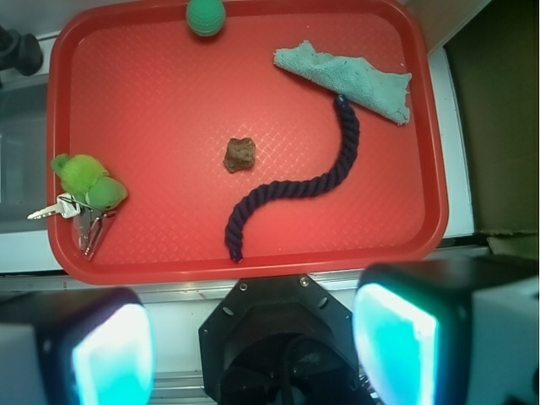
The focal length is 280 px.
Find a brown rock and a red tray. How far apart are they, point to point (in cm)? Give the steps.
Brown rock: at (240, 154), depth: about 28.5 cm
Red tray: at (426, 126), depth: about 28.8 cm
Gap across the image: about 20.1 cm
Depth gap = 28.8 - 28.5 = 0.3 cm
Total distance = sqrt(gap across the image^2 + depth gap^2) = sqrt(20.1^2 + 0.3^2) = 20.1 cm
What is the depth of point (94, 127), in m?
0.295
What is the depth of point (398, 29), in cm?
30.4
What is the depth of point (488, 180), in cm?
27.8
